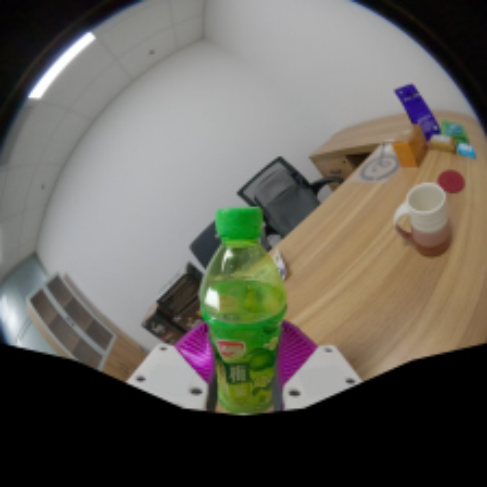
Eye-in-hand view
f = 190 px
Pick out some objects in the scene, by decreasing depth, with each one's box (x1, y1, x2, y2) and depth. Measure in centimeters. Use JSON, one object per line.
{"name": "black office chair", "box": [237, 157, 344, 237], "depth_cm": 109.4}
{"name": "wooden cabinet", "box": [311, 113, 411, 178], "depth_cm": 72.6}

